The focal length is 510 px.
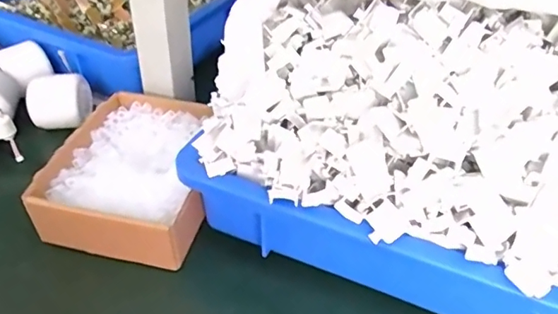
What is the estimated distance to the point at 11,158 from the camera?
1.722ft

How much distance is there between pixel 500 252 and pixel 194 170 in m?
0.227

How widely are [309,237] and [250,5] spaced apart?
0.193 m

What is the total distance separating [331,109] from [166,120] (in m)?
0.203

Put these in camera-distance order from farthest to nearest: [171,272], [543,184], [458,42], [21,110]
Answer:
1. [21,110]
2. [171,272]
3. [458,42]
4. [543,184]

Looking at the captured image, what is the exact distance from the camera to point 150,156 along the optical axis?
0.494 m

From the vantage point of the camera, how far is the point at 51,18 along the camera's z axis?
0.681 metres

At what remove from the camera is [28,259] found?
443 millimetres

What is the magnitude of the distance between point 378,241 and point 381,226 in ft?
0.039

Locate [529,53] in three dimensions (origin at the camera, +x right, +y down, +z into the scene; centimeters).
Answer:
(18.4, -7.6, 37.4)

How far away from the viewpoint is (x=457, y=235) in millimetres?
337

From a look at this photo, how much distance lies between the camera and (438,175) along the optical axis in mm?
341

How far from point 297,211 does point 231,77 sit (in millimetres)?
139

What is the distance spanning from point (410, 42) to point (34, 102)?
0.395 meters

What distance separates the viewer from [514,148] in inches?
13.34

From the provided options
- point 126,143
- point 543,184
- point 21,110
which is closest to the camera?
point 543,184

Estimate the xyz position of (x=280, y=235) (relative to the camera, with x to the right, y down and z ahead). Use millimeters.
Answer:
(1, 61, 396)

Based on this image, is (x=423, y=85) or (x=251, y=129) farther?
(x=251, y=129)

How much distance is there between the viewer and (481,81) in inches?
14.10

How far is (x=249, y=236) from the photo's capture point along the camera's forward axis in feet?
1.377

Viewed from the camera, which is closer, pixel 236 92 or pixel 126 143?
pixel 236 92

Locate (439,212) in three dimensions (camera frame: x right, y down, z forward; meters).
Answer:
(0.109, 0.037, 0.345)

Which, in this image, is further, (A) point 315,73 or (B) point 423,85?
(A) point 315,73
